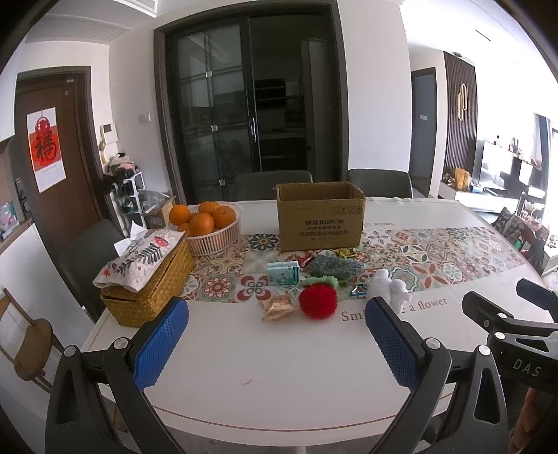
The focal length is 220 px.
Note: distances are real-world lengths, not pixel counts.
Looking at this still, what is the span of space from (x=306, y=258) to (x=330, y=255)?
80mm

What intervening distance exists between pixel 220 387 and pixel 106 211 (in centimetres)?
206.3

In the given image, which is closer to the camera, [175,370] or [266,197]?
[175,370]

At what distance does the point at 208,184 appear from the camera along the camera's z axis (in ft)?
6.23

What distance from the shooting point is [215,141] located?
1.69m

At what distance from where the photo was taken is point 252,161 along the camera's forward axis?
1.77 m

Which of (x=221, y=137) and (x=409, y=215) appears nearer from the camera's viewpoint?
(x=409, y=215)

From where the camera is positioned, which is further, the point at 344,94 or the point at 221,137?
the point at 221,137

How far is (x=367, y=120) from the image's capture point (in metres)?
1.43

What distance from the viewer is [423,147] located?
2.78 metres

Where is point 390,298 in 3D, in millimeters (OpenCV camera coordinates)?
(230, 123, 377)

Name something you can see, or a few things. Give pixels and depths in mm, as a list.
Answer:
- white table (243, 367): 323 mm

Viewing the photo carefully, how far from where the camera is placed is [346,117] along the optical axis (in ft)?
4.69

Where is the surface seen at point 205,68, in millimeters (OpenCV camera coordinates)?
(-602, -1427, 1319)

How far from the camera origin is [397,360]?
71 mm

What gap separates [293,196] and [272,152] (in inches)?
58.24

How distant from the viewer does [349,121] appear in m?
1.45

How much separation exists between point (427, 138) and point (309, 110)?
97.30 inches
